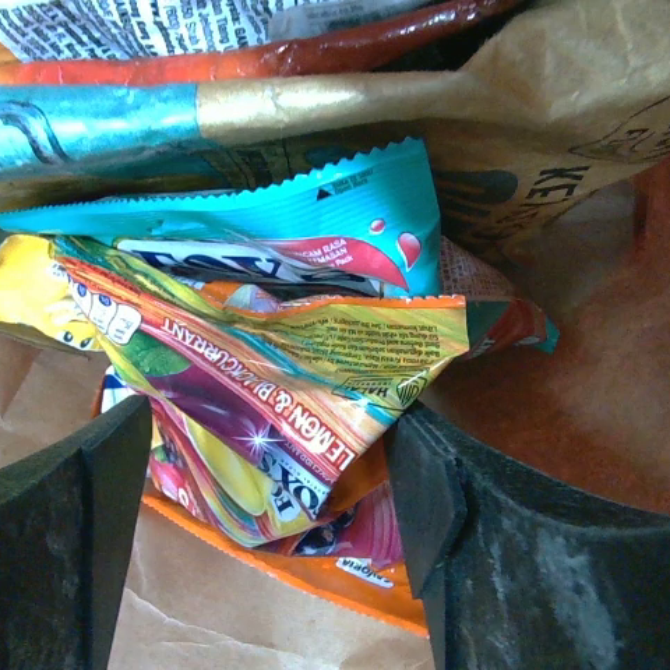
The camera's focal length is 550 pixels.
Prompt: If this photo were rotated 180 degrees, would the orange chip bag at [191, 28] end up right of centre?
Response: Yes

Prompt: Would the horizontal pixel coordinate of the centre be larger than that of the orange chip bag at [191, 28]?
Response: Yes

